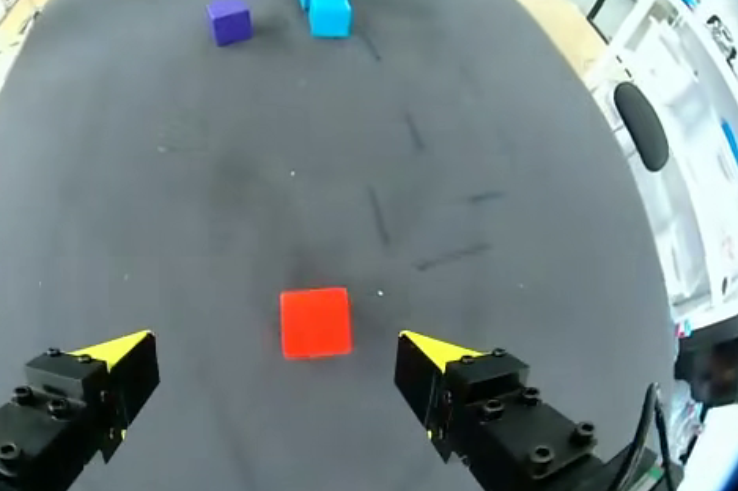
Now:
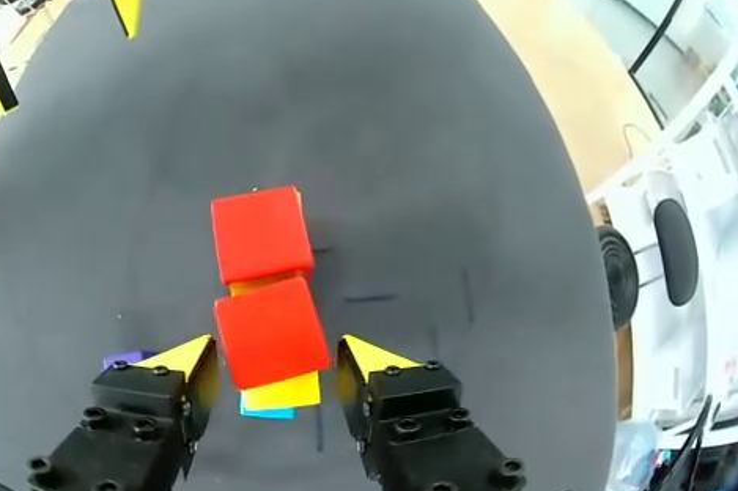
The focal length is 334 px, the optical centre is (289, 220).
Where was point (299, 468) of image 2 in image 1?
[365, 69]
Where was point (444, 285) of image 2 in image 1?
[424, 0]
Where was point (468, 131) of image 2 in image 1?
out of view
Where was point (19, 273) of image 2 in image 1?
[102, 25]
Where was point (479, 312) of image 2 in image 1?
[453, 14]
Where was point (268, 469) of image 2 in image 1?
[341, 70]
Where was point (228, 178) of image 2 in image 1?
out of view
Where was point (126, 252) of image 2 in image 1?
out of view
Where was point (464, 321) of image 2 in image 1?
[445, 15]
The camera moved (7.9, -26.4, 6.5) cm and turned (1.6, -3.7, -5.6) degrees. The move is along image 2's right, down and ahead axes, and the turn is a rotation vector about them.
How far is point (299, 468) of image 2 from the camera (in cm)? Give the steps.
Same point in image 1: (365, 69)
Lens distortion: too large to triangulate
Depth ≈ 17.1 cm
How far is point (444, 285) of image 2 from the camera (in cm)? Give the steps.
Same point in image 1: (424, 0)
Lens distortion: too large to triangulate
Depth ≈ 21.6 cm
